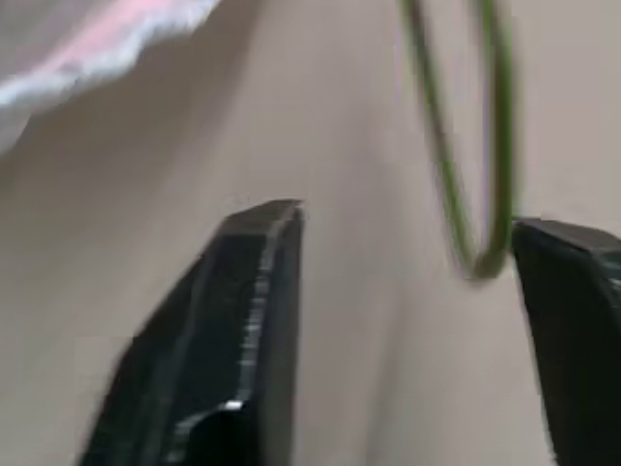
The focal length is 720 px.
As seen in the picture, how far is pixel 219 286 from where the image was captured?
0.072 metres

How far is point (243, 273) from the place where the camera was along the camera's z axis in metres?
0.073

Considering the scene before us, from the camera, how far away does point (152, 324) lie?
0.070m

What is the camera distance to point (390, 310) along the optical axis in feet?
0.539

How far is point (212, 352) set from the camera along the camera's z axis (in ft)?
0.213

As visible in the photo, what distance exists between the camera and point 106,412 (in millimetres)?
64

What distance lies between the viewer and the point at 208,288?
2.83 inches

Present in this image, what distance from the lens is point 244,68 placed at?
165 millimetres

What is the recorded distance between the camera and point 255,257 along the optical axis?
7.5 cm
